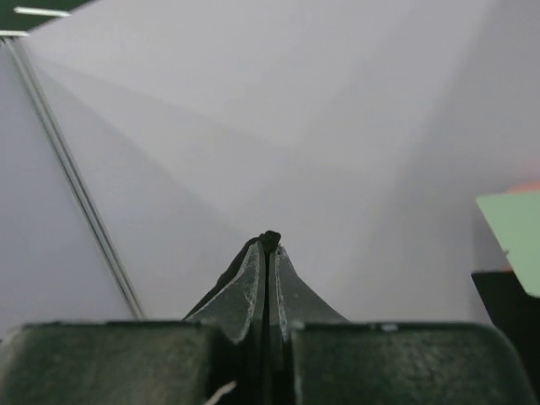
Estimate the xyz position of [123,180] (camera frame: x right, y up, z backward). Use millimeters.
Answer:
(-399, 60, -995)

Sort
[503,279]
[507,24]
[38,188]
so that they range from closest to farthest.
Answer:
[507,24]
[503,279]
[38,188]

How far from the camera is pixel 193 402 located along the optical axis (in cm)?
3.1

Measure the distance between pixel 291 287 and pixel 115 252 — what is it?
1.143 metres

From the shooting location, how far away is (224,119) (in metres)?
0.828

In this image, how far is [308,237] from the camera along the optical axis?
88.0 centimetres

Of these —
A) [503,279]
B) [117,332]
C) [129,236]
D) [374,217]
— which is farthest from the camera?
[129,236]

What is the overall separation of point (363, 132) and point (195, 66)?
1.280ft

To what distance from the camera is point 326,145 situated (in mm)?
772

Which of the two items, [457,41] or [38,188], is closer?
[457,41]

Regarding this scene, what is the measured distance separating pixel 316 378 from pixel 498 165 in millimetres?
779

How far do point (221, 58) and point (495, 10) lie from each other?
0.508m

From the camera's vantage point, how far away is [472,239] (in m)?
0.750

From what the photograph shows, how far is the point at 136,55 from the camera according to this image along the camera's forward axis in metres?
0.834

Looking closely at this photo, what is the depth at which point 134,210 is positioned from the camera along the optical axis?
1029mm

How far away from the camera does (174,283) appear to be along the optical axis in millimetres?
1098

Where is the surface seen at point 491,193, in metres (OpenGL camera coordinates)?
(0.432, 0.017, -0.703)

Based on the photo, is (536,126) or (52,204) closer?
(536,126)

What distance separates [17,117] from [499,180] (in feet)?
3.653

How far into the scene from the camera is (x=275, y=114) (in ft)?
2.568

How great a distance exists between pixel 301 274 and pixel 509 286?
1.494 feet

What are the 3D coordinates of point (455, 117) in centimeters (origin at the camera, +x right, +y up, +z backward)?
(34.5, 15.8, -66.9)

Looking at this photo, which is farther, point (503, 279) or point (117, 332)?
point (503, 279)
